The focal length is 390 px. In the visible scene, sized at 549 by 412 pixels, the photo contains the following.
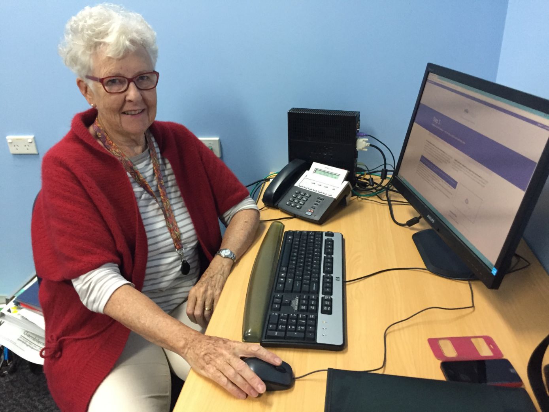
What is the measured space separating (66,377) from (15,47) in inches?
47.8

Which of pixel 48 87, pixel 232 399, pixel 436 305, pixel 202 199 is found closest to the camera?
pixel 232 399

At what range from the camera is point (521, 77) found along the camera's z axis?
1144mm

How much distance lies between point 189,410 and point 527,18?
4.36 ft

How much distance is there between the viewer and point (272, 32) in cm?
138

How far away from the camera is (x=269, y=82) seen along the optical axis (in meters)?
1.46

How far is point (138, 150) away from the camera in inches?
45.6

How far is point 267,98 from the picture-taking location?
1.49 metres

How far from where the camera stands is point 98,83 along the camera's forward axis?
3.34 feet

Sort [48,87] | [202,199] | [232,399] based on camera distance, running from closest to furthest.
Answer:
[232,399] < [202,199] < [48,87]

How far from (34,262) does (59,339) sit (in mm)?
213

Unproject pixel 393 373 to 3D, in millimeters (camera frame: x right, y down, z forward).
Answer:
(212, 296, 686)

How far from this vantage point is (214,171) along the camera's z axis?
128cm

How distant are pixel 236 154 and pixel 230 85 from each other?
281mm

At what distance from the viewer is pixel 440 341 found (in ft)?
2.45

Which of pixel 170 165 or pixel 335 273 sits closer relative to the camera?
pixel 335 273

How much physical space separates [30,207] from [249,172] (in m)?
1.03

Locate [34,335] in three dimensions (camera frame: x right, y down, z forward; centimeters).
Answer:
(-93, 50, 150)

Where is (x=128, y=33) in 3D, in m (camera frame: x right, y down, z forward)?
(-0.38, -0.44, 0.99)

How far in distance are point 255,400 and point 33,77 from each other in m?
1.49

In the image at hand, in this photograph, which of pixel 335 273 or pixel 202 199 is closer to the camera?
pixel 335 273

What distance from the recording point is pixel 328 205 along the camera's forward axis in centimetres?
120

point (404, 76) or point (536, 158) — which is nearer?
point (536, 158)
